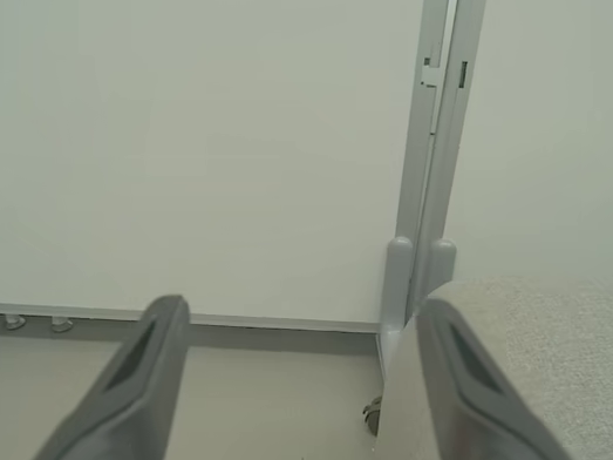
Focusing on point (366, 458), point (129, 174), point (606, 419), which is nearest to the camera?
point (606, 419)

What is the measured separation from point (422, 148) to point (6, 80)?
2.010 feet

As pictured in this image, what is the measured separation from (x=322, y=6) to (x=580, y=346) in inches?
21.87

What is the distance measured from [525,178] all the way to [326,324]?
1.268ft

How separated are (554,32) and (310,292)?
51.4cm

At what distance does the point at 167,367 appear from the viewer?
0.304 feet

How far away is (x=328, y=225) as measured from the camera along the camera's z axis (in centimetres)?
90.2

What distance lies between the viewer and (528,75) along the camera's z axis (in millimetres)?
811

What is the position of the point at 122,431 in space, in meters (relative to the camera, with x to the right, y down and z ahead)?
(-0.026, 0.029, 0.079)

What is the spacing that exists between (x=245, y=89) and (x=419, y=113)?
0.816 feet

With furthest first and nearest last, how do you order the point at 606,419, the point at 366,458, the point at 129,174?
the point at 129,174 → the point at 366,458 → the point at 606,419

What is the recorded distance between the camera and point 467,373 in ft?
0.296

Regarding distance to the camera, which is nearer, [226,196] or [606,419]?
[606,419]

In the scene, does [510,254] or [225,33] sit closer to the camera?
[225,33]

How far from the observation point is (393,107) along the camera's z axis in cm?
83.5

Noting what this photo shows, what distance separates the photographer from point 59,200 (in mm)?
891

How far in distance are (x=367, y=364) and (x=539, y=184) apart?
0.397 meters

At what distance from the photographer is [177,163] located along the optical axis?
86.8 cm

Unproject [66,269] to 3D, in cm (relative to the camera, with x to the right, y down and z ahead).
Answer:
(-40.1, 6.6, 93.7)

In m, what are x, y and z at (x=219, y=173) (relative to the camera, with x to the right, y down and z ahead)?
(-0.132, -0.085, 0.873)

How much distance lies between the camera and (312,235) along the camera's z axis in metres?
0.908

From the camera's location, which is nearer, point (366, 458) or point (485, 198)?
point (366, 458)

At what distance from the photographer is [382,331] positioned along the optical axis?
0.923 metres
